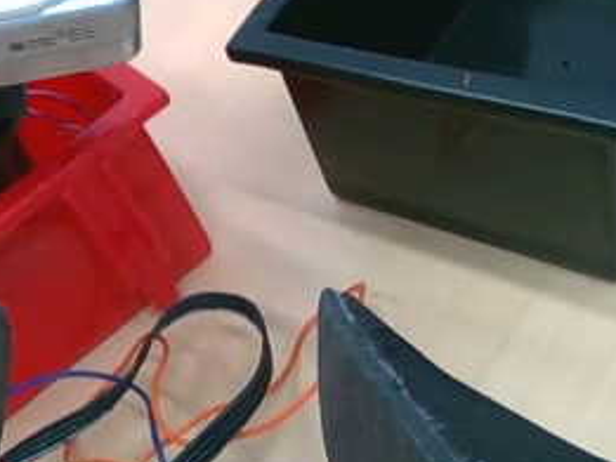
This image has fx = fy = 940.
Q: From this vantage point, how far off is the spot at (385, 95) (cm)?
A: 25.0 centimetres
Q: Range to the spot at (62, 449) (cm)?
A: 29.5 centimetres
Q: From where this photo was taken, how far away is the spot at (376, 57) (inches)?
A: 9.9 inches
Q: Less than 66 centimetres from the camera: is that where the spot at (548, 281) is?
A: Yes
